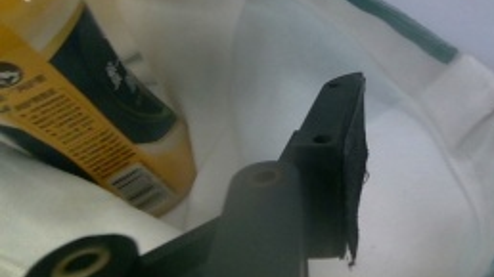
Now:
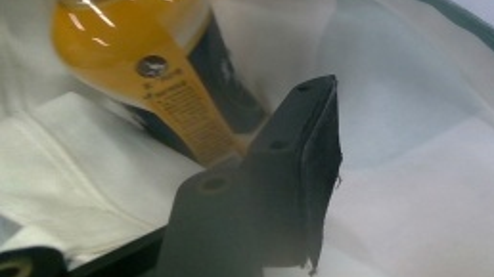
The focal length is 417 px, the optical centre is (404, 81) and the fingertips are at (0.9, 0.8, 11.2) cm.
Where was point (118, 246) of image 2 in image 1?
out of view
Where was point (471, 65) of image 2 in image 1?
[386, 53]
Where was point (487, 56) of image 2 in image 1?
[397, 42]
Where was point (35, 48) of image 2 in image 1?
out of view
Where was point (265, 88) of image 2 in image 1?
[177, 92]
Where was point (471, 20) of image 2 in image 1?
[376, 3]
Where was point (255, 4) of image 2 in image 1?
[162, 1]
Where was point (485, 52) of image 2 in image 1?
[395, 38]
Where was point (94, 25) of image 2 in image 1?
out of view
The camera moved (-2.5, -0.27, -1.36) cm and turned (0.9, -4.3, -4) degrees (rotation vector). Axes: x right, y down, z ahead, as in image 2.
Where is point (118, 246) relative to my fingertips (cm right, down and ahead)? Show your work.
Match in image 1: out of view, so can't triangulate
Depth by eye: about 16.4 cm
Right of the camera: about -11.4 cm
Down from the camera: about 6.6 cm
From the fingertips = (right, down, depth) - fingertips = (-11.4, 6.6, 16.4) - (0.9, 0.8, 11.2) = (-12.3, 5.8, 5.2) cm
If I closed now, would that point be between the fingertips? no
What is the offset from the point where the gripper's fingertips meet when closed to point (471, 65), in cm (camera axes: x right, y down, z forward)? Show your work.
Match in image 1: (386, 53)
Lens distortion: small
Corrected for the turn = (386, 53) rotated by (-0.9, 4.3, 4) degrees = (419, 59)
Parallax in x = 419 - 471 = -52 px
Pixels from centre = 419 - 404 = 15 px
Depth = (focal length * move right - pixels from centre * move ahead) / parallax = (417 * (-2.5) - 15 * (-1.36)) / (-52) = (-1042.5 - (-20.4)) / (-52) = -1022.1 / (-52) = 19.7 cm
Right of the camera = (x - centre x) * depth / focal length = (471 - 404) * 19.7 / 417 = 3.2 cm
Down from the camera = (y - centre y) * depth / focal length = (65 - 81) * 19.7 / 417 = -0.8 cm
From the fingertips = (right, down, depth) - fingertips = (3.2, -0.8, 19.7) - (0.9, 0.8, 11.2) = (2.3, -1.6, 8.5) cm
If I closed now, would that point be between the fingertips? no
